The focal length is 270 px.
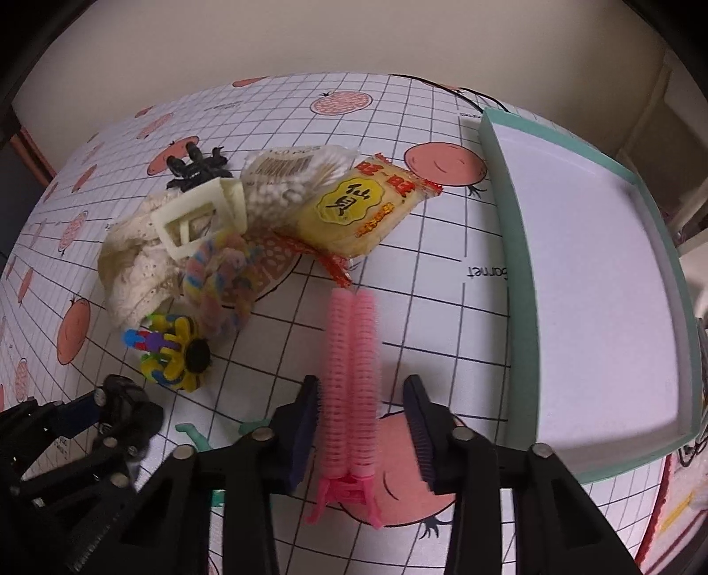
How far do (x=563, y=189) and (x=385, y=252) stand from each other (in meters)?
0.204

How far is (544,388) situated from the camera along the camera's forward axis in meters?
0.127

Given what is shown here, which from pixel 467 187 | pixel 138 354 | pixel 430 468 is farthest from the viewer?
pixel 467 187

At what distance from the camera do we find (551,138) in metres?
0.195

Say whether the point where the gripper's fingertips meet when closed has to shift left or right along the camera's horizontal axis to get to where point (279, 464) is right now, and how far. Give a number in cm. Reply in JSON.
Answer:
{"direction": "left", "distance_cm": 2.4}

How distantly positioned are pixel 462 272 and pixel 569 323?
0.086m

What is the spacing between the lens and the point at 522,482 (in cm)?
5.9

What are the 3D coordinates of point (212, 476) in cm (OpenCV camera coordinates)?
(-4.2, 4.9, 5.9)

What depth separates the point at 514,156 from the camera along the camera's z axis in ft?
0.653

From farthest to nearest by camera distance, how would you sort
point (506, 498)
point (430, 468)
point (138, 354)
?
1. point (138, 354)
2. point (506, 498)
3. point (430, 468)

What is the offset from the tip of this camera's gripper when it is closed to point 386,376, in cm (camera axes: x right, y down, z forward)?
(1.2, -0.3, 0.2)

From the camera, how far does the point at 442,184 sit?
0.181 meters

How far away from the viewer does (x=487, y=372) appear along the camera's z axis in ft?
0.428

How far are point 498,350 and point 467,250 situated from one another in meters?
0.065

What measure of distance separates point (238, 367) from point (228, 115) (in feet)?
0.990

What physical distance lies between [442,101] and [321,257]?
0.855 feet

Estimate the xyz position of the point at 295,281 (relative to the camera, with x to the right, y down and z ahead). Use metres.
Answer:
(-0.036, -0.015, 0.151)

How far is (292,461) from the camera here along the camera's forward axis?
6.8 centimetres

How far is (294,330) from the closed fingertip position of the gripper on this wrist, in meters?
0.044

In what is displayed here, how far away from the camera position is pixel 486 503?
48 mm

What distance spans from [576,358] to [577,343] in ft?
0.034

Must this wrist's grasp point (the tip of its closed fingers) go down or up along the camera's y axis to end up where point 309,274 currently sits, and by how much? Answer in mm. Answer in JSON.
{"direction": "up", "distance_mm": 56}

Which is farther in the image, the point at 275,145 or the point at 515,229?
the point at 275,145

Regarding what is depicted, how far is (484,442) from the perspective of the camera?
0.069m

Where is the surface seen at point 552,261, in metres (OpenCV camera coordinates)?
(0.139, -0.034, 0.157)

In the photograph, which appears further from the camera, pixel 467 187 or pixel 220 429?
pixel 467 187

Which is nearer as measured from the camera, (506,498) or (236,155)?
(506,498)
